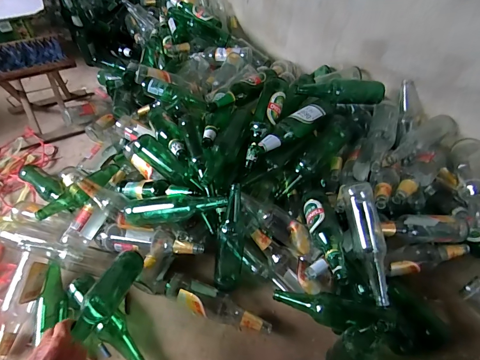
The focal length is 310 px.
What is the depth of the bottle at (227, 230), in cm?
76.5
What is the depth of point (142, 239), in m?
0.754
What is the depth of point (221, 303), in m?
0.705
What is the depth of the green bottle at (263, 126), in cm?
84.9
